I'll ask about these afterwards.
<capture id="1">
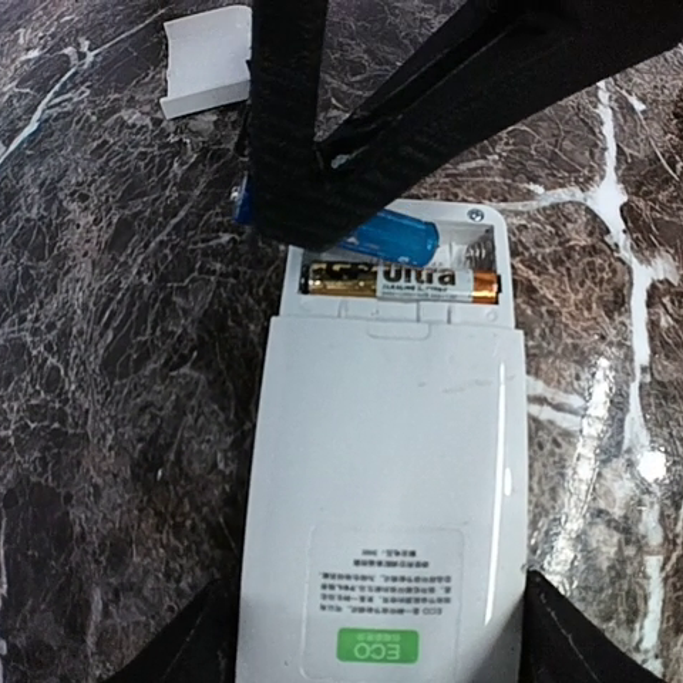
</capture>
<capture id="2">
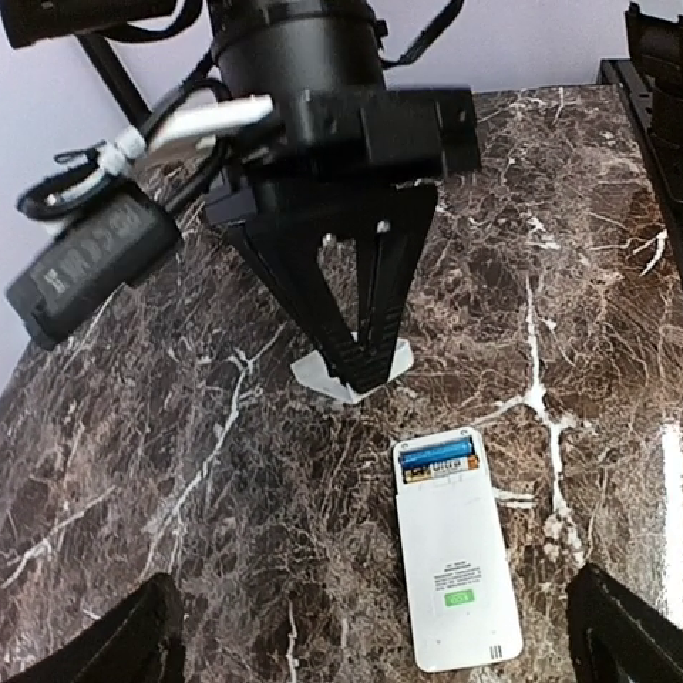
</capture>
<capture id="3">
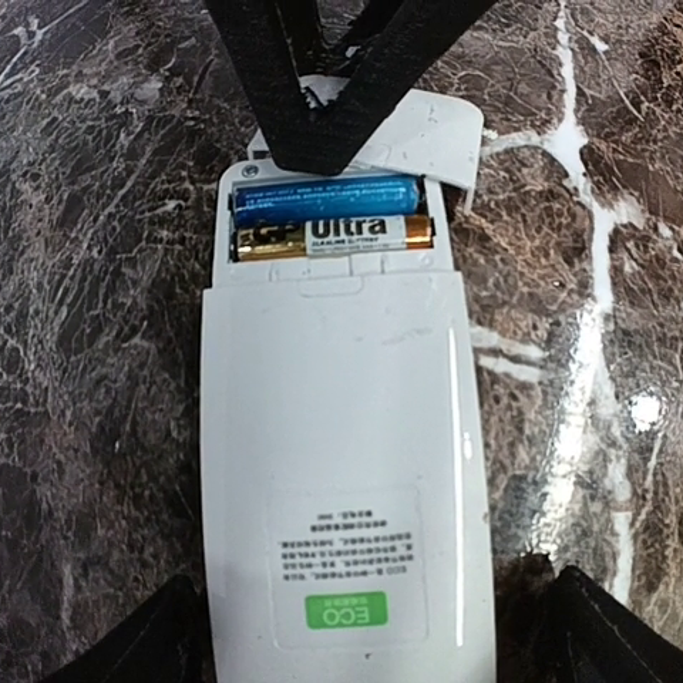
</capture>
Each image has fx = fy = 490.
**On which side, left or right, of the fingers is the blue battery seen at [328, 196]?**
left

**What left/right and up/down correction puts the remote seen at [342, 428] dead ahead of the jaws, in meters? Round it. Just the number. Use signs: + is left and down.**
[0.01, -0.04]

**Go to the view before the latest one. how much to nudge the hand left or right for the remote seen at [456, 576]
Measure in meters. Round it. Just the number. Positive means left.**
-0.04

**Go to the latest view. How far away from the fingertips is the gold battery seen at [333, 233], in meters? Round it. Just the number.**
0.08

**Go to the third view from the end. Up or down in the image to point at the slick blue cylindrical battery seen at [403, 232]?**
up

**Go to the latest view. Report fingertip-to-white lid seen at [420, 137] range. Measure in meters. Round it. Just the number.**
0.11

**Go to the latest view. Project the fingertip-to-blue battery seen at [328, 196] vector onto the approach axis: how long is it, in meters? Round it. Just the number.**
0.05

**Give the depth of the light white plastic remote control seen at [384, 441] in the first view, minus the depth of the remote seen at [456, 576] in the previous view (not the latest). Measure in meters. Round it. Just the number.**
-0.14

